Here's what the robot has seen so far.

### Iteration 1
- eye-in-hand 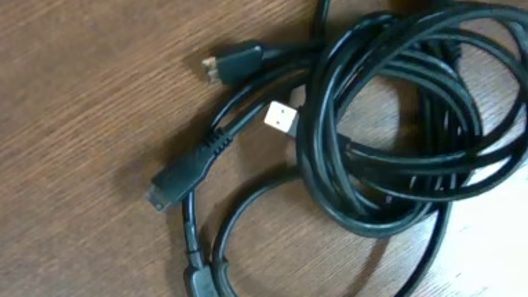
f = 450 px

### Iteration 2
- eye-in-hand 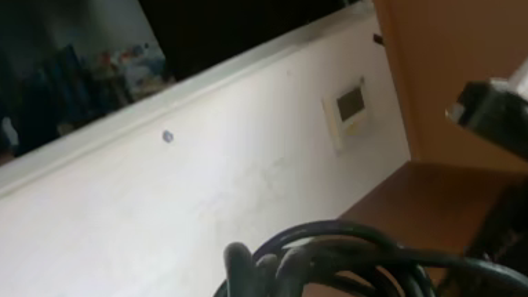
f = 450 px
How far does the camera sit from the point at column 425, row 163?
~108 cm
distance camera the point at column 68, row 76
~70 cm
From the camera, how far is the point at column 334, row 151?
~95 cm
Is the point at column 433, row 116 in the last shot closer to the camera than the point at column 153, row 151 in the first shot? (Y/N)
N
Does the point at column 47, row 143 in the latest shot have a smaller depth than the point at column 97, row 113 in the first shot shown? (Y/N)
N
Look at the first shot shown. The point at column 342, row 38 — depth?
~19 cm
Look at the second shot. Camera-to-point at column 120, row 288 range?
~68 cm
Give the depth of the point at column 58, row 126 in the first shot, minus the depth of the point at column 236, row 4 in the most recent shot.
-64 cm
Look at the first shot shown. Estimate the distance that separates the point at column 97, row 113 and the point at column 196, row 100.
~4 cm
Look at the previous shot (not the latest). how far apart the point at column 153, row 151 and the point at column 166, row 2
~7 cm
